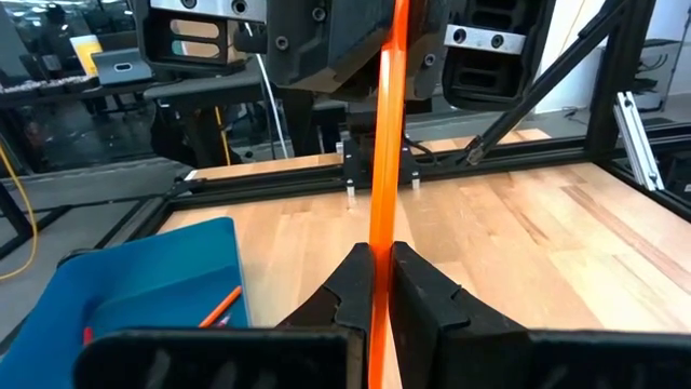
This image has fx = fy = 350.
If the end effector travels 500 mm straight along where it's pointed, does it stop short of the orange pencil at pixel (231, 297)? No
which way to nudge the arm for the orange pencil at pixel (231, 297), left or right Left
